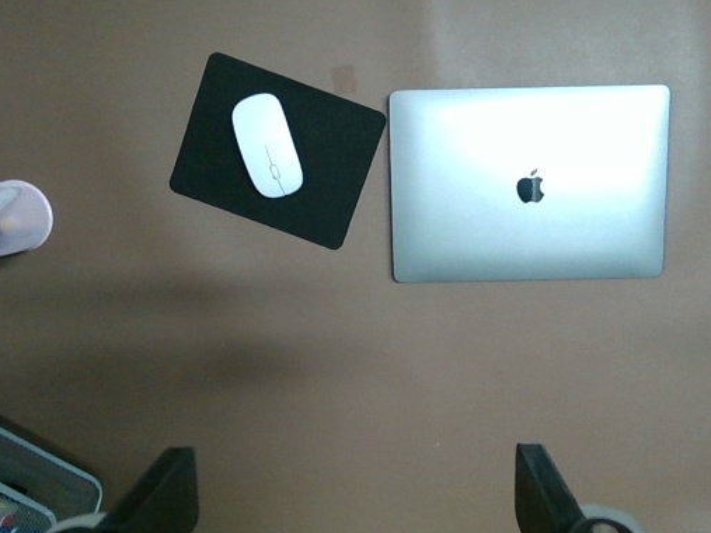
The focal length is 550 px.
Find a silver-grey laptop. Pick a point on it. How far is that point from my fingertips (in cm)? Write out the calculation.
Where the fingertips would meet: at (358, 456), depth ~ 16.4 cm
Silver-grey laptop: at (520, 183), depth ~ 59.6 cm
Ahead = object depth - fingertip depth = 59.6 - 16.4 = 43.2 cm
Right of the fingertips ~ 15.1 cm
Down from the fingertips ~ -13.7 cm
Total distance = sqrt(ahead**2 + right**2 + down**2) = sqrt(43.2**2 + 15.1**2 + (-13.7)**2) = 47.8 cm
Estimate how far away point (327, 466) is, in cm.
65.3
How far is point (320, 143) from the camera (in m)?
0.599
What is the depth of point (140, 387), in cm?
64.5
